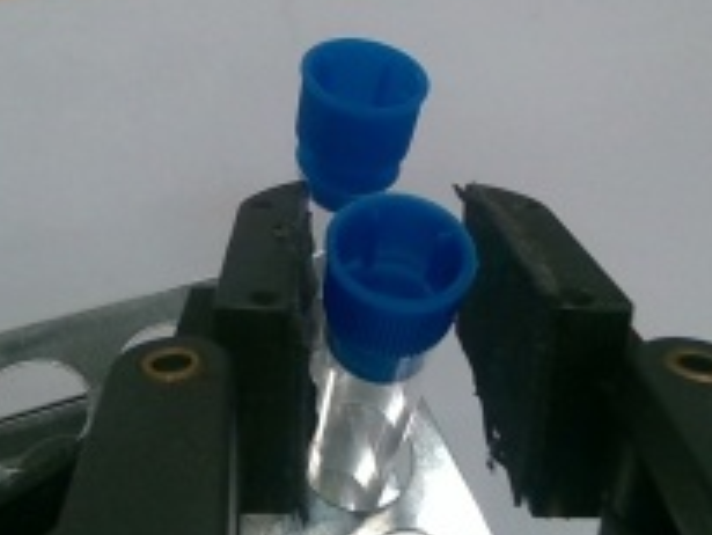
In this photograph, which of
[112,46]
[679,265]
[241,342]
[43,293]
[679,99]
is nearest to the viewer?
[241,342]

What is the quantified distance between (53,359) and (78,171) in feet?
0.441

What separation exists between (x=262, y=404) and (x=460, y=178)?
0.640 feet

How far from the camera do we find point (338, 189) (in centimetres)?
8.6

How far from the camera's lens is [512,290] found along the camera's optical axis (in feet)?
0.289

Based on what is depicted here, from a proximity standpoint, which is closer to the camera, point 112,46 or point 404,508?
point 404,508

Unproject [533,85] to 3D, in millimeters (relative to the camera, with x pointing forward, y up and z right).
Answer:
(298, 72, 69)

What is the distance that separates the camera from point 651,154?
0.283m

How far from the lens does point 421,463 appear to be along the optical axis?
0.108 m

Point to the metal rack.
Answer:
[8, 408]

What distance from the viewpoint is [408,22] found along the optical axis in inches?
12.33

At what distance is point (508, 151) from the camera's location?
0.274 metres

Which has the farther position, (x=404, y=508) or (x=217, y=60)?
(x=217, y=60)

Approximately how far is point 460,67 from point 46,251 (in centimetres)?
17.2

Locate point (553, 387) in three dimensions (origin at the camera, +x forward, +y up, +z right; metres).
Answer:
(0.081, -0.012, 0.021)

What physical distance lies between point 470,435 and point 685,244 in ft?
0.354

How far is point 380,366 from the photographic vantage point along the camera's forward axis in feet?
0.259

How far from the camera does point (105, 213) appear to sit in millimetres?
234
